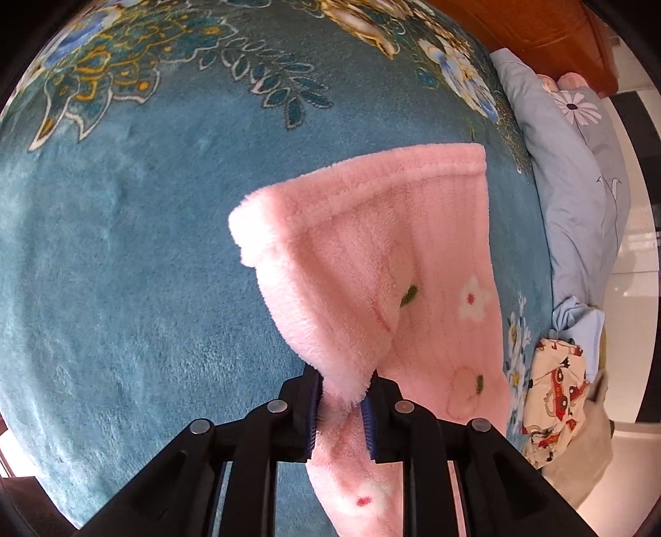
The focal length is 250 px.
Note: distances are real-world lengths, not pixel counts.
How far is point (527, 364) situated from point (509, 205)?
0.761ft

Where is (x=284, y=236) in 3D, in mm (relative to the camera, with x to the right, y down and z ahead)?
(-17, -19, 84)

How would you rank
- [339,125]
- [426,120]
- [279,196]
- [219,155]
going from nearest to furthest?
[279,196]
[219,155]
[339,125]
[426,120]

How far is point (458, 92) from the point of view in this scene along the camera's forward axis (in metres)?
0.243

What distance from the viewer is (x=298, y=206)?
0.086 meters

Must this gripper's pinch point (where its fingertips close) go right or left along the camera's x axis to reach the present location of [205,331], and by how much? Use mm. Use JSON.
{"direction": "left", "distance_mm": 58}

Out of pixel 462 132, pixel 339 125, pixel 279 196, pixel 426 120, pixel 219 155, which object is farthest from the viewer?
pixel 462 132

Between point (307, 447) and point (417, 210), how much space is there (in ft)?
0.397

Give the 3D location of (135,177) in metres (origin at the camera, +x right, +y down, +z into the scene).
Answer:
(-0.095, -0.054, 0.085)

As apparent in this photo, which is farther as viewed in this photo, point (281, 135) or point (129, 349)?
point (281, 135)

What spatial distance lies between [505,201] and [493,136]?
0.374 feet

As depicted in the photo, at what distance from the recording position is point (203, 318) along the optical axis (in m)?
0.104

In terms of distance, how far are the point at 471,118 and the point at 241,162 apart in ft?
1.024

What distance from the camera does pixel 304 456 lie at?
0.213 ft

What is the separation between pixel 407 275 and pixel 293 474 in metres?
0.133

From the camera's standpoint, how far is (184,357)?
98 millimetres

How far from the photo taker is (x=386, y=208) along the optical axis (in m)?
0.115

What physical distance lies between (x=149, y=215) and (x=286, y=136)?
8.6 centimetres

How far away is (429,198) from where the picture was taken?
0.420 feet

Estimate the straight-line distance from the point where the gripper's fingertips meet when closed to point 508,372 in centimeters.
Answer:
26.1

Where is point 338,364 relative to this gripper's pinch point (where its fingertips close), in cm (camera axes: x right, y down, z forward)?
(0.2, -0.8, -3.9)

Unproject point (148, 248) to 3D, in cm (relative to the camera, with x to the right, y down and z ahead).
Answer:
(-8.3, -1.9, 9.1)

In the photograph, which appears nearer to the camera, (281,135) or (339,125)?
(281,135)

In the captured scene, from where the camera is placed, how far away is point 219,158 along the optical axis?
0.106 meters

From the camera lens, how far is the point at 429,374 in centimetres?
14.3

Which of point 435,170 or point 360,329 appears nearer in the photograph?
point 360,329

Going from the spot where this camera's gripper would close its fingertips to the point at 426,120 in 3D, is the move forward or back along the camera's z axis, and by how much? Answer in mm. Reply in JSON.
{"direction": "forward", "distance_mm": 62}
